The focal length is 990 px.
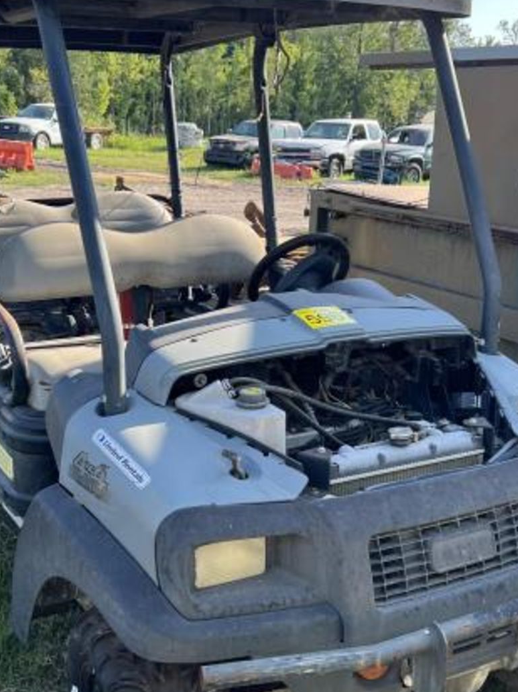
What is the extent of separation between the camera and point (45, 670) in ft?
10.8

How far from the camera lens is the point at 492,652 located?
2421mm

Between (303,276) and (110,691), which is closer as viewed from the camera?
(110,691)

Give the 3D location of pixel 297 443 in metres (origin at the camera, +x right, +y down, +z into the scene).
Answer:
(0.10, 0.26, 2.64)

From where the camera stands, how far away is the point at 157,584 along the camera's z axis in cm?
225

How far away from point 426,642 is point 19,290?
1.96 m

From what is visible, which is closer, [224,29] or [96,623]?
[96,623]

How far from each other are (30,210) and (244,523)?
2.54 m

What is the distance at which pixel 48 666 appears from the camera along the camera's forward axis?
3311 millimetres

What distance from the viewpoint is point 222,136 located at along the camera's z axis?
27600mm

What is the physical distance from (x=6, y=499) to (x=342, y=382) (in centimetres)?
114

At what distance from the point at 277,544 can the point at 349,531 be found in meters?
0.19

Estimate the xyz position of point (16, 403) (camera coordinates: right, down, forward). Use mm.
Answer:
(-782, 184, 3166)

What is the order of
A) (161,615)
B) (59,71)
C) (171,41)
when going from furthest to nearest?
(171,41) > (59,71) > (161,615)

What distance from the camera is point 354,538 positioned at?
7.35ft

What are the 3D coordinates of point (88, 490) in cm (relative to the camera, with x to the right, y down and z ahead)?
(-45, 38, 256)

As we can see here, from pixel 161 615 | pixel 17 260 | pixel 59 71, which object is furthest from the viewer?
pixel 17 260

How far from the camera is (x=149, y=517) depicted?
7.50 feet

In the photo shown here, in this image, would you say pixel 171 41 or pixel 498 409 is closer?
pixel 498 409

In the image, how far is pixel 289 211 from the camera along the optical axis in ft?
60.8

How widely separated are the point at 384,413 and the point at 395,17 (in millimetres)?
1275

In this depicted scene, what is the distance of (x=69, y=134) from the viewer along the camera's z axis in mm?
2636

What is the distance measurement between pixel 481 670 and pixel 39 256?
2.06 m
